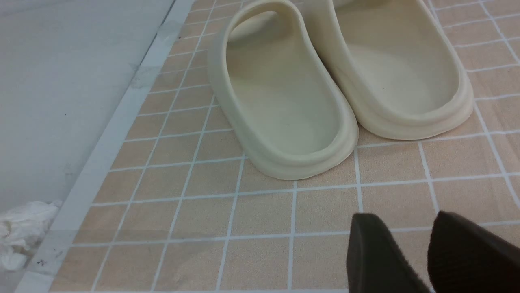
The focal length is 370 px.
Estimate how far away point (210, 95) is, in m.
0.385
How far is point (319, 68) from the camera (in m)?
0.291
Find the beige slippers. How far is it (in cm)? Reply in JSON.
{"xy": [345, 81], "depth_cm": 28.9}
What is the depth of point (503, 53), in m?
0.310
